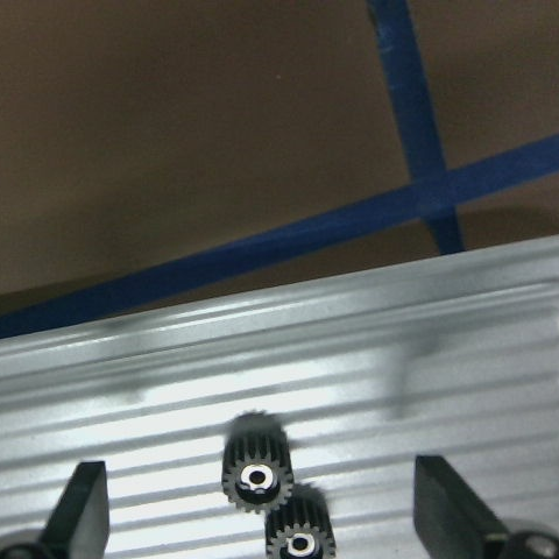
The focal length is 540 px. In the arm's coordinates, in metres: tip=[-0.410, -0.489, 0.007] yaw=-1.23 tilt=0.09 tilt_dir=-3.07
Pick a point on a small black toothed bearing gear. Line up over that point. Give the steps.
Small black toothed bearing gear: pixel (257, 474)
Spot straight below the gripper: (257, 469)
Error right in the picture ≈ 0.000 m
Error up in the picture ≈ -0.004 m
Picture right, in the arm's axes = (cos(yaw), sin(yaw)) = (cos(-1.23), sin(-1.23)) = (0.334, -0.942)
Picture up, in the arm's axes = (-sin(yaw), cos(yaw)) = (0.942, 0.334)
Move = error right · picture right + error up · picture up = 0.000 · (0.334, -0.942) + (-0.004) · (0.942, 0.334) = (-0.004, -0.001) m
New position = tip + move = (-0.410, -0.489) + (-0.004, -0.001) = (-0.414, -0.490) m
Length of the move = √((-0.004)² + (-0.001)²) = 0.004 m
Already lined up (within 0.02 m)? 0.004 < 0.02, so yes
